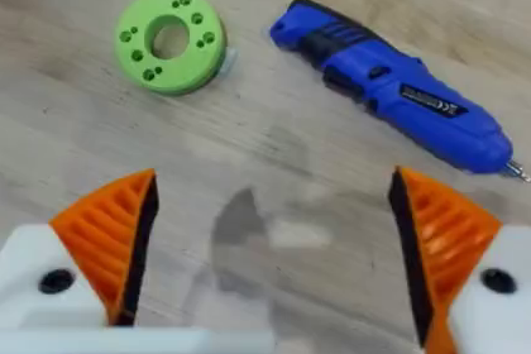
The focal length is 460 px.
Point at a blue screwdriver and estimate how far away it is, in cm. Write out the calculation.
Pixel: (397, 85)
Opposite edges: (284, 14), (523, 170)
Size in the image = sqrt((523 - 284)^2 + (170 - 14)^2) = 285 px
True size: about 22.8 cm
Depth = focal length * true size / size in the image = 460 * 22.8 / 285 = 36.8 cm
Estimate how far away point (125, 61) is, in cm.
37.8
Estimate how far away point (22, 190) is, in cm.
39.2
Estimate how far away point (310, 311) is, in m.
0.371
